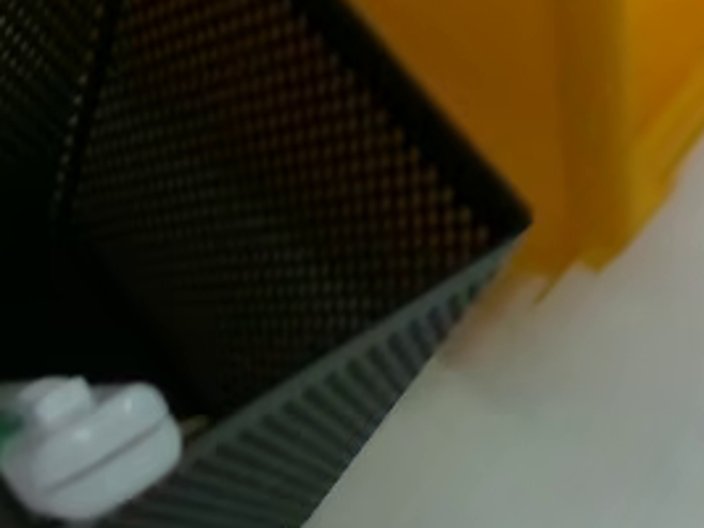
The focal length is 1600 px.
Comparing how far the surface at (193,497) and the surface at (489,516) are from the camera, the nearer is the surface at (193,497).
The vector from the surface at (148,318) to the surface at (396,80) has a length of 9.9 cm.
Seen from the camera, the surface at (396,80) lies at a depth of 19.7 cm.
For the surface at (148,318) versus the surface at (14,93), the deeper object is the surface at (148,318).
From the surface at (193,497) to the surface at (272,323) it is 6.5 cm.
